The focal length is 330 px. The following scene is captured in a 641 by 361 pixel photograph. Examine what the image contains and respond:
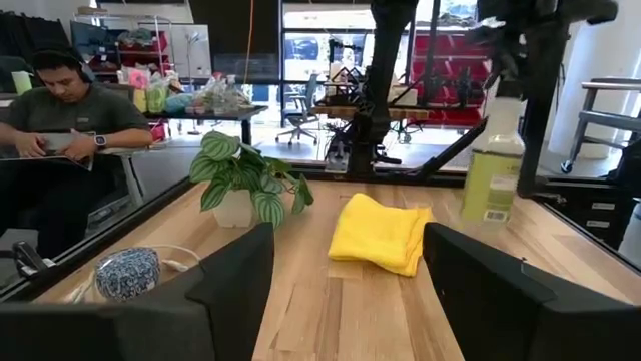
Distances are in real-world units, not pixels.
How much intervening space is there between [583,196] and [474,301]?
0.883 m

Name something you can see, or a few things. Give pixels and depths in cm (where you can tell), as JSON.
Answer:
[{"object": "folded yellow cloth", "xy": [381, 233], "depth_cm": 45.4}, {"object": "person", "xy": [69, 110]}]

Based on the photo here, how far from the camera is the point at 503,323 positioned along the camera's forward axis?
6.8cm

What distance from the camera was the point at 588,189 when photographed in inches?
29.22

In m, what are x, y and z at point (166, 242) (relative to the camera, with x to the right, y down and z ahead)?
(-0.206, 0.077, 0.424)

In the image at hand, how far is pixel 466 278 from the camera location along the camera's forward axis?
82 millimetres

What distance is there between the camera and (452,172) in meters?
0.726

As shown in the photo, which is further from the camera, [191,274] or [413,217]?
[413,217]

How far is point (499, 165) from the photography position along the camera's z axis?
440 mm

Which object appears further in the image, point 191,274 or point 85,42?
point 85,42

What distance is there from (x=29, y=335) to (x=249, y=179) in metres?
0.431

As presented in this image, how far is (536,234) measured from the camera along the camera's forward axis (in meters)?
0.457

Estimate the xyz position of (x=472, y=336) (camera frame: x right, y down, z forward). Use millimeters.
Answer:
(37, 38, 80)

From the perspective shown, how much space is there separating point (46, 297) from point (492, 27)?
0.636m

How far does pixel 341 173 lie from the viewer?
70.2cm

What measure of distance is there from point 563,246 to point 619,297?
0.319ft

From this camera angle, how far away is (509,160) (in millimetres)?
434

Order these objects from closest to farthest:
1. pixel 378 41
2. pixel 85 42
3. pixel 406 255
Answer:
pixel 406 255
pixel 378 41
pixel 85 42
